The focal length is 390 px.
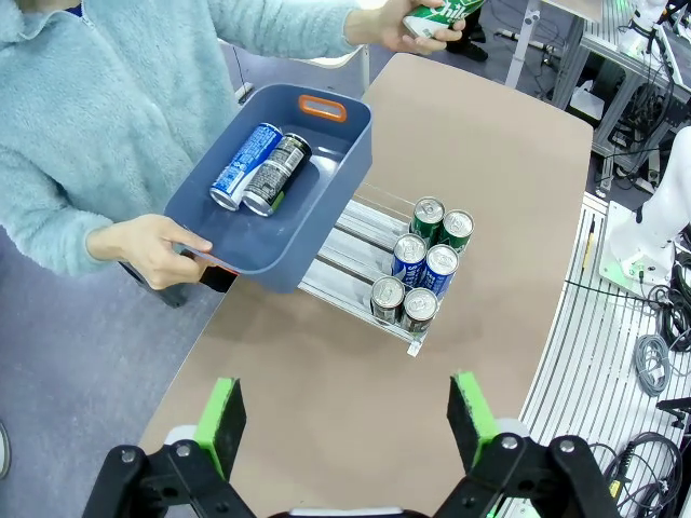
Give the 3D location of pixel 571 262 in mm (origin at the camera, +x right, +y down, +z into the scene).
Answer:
(560, 0, 858)

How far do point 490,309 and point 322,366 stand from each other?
1.077 ft

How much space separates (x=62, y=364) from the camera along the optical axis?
1.585 m

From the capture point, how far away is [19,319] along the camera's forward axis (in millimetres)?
1700

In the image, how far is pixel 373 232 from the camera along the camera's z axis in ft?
2.508

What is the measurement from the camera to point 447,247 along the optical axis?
0.594m

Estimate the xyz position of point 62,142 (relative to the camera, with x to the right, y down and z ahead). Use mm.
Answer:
(-403, -170, 429)

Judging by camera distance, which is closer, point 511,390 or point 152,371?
point 511,390

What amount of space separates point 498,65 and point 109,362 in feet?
9.442

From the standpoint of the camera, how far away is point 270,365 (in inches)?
26.69

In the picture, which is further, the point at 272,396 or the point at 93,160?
the point at 272,396

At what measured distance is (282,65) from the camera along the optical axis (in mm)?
2299

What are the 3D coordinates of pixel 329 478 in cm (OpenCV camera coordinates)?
(-2.8, 36.8, 59.3)

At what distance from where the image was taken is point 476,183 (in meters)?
0.802

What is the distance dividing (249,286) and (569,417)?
74.1cm

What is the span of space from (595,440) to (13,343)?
8.795 feet

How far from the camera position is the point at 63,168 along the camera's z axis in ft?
1.488

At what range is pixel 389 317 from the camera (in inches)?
24.71

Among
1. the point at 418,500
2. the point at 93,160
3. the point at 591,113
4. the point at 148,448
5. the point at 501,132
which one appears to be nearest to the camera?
the point at 93,160

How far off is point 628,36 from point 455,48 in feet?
4.120

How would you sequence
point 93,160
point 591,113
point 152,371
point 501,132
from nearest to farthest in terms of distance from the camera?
point 93,160 < point 501,132 < point 152,371 < point 591,113

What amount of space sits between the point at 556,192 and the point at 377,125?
1.462 ft

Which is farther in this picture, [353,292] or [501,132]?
[501,132]
